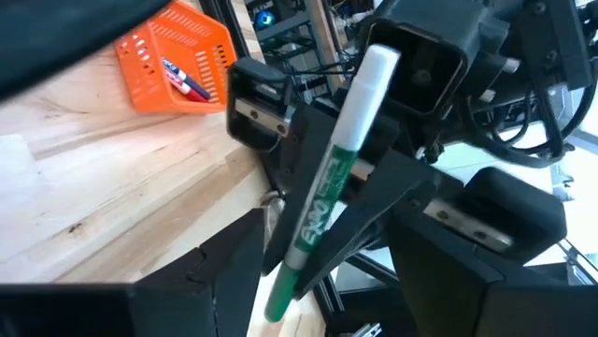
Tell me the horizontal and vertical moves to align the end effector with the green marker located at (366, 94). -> right by 0.01 m / up by 0.05 m
